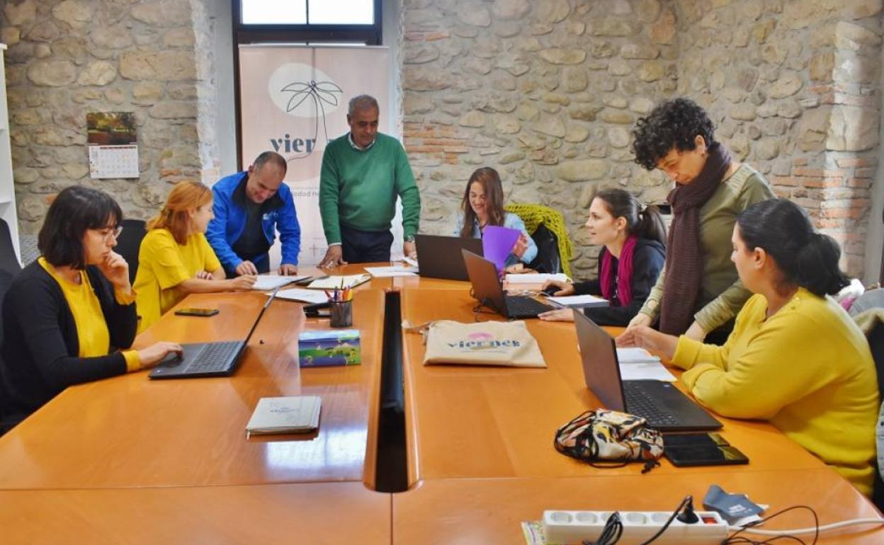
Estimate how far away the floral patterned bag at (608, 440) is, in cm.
143.5
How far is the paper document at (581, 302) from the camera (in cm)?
303.1
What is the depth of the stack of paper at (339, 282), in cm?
335.7
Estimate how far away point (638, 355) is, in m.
2.152
